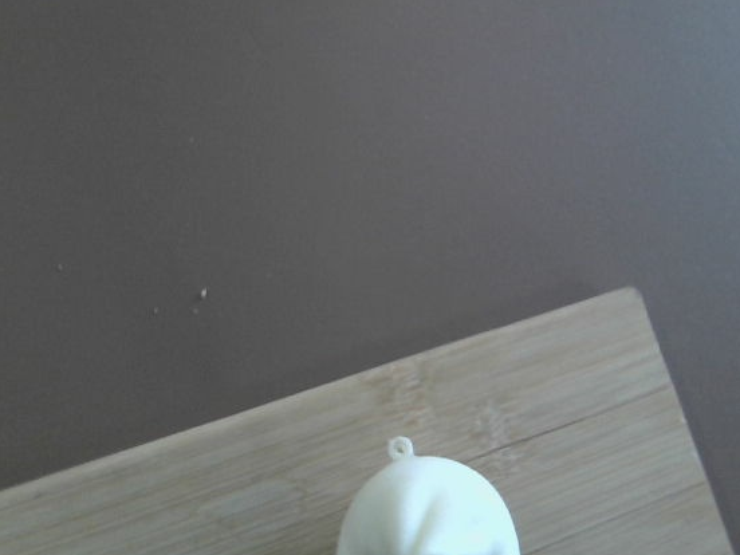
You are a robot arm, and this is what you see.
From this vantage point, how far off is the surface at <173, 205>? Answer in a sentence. Measured from the camera, the surface at <173, 205> is 20.9 centimeters away.
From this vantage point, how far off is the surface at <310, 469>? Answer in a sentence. Measured from the camera, the surface at <310, 469> is 18.3 centimeters away.
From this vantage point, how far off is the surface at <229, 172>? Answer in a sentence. Measured from the camera, the surface at <229, 172> is 21.4 centimeters away.
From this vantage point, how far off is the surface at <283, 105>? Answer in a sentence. Measured from the camera, the surface at <283, 105> is 22.1 centimeters away.
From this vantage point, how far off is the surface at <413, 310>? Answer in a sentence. Measured from the camera, the surface at <413, 310> is 21.3 centimeters away.
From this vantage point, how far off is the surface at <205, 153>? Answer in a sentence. Measured from the camera, the surface at <205, 153> is 21.4 centimeters away.
